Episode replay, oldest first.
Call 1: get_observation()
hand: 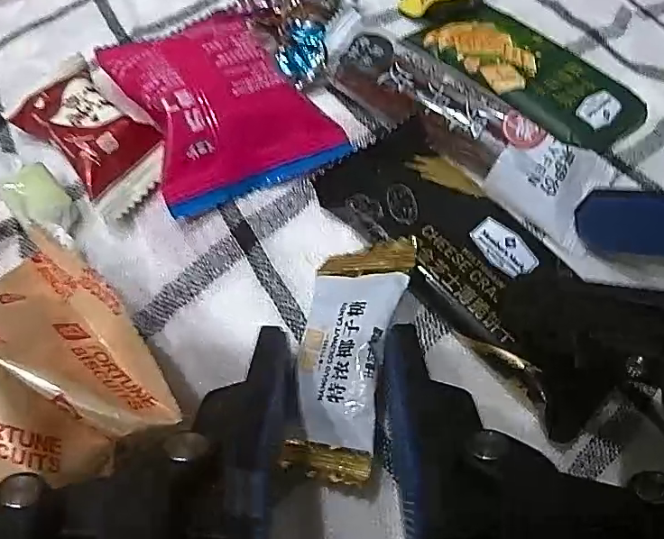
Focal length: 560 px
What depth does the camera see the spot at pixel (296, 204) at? Approx. 16cm.
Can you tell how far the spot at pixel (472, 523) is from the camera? Approx. 7cm.
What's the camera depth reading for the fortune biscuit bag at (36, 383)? Approx. 9cm.
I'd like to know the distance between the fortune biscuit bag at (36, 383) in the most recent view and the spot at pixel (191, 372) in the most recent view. Approx. 5cm.
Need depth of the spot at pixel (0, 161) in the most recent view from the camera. Approx. 16cm.
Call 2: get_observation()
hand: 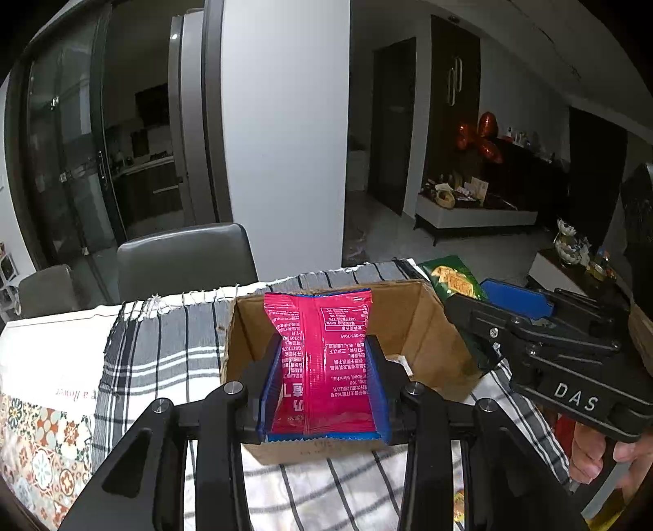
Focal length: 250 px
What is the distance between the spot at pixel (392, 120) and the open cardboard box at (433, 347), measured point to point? Approx. 293cm.
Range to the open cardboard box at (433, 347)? Approx. 28cm.
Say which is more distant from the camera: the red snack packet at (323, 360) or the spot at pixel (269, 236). The spot at pixel (269, 236).
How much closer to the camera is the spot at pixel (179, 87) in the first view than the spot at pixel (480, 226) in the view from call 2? 204cm.
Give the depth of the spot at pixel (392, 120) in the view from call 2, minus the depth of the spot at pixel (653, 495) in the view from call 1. 235cm.
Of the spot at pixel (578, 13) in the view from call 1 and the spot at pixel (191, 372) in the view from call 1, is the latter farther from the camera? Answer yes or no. No.
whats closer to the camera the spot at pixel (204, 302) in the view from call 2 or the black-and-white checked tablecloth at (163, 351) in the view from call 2 The black-and-white checked tablecloth at (163, 351) in the view from call 2.
